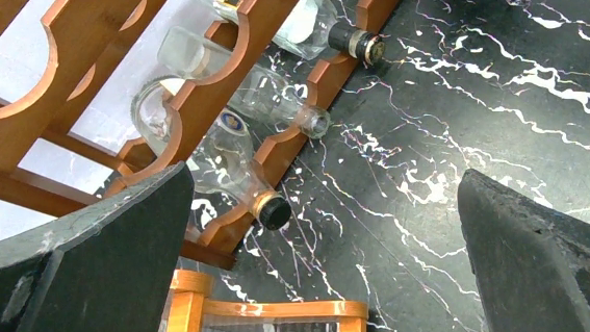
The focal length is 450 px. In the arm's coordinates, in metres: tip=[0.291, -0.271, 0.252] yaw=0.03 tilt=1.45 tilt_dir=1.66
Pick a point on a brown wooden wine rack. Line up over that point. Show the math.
Brown wooden wine rack: pixel (96, 20)
Spot straight below the gripper: (477, 299)
Offset right in the picture ~ -0.161 m
Offset up in the picture ~ 0.142 m
Picture right, in the arm's axes = (cos(yaw), sin(yaw)) = (cos(0.03), sin(0.03)) = (1.000, 0.030)
Picture up, in the arm's axes = (-sin(yaw), cos(yaw)) = (-0.030, 1.000)
Move = offset right * picture right + offset up * picture up = -0.161 * (1.000, 0.030) + 0.142 * (-0.030, 1.000) = (-0.165, 0.137) m
New position = tip + move = (0.291, -0.271) + (-0.165, 0.137) = (0.126, -0.134) m
Distance to move = sqrt((-0.165)**2 + 0.137**2) = 0.214 m
Already lined up (within 0.02 m)? 0.214 >= 0.02, so no
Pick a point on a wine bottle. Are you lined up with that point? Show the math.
Wine bottle: pixel (313, 30)
Spot straight below the gripper: (477, 299)
Offset right in the picture ~ -0.111 m
Offset up in the picture ~ 0.269 m
Picture right, in the arm's axes = (cos(yaw), sin(yaw)) = (cos(0.03), sin(0.03)) = (1.000, 0.030)
Picture up, in the arm's axes = (-sin(yaw), cos(yaw)) = (-0.030, 1.000)
Move = offset right * picture right + offset up * picture up = -0.111 * (1.000, 0.030) + 0.269 * (-0.030, 1.000) = (-0.119, 0.266) m
New position = tip + move = (0.291, -0.271) + (-0.119, 0.266) = (0.172, -0.005) m
Distance to move = sqrt((-0.119)**2 + 0.266**2) = 0.291 m
Lined up (within 0.02 m)? 0.291 >= 0.02, so no
